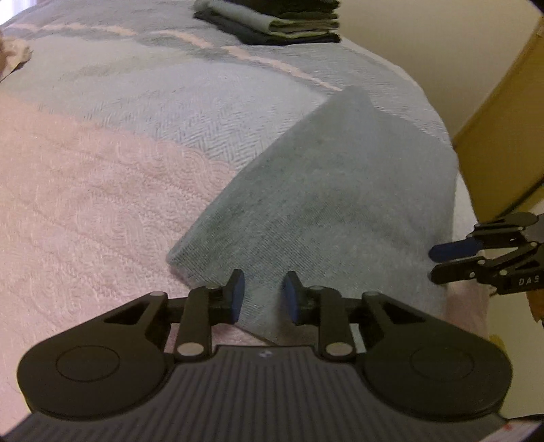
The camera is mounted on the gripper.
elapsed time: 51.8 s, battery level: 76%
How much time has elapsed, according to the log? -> 51.8 s
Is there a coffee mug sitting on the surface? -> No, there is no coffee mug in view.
If I'm looking through this camera, how far away is the folded grey-green garment at 340,190? -> 20.9 centimetres.
What's the distance from my viewpoint to the spot at 349,236? -> 18.7 centimetres.
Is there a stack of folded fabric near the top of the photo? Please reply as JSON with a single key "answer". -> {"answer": "yes"}
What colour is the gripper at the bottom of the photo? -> Black
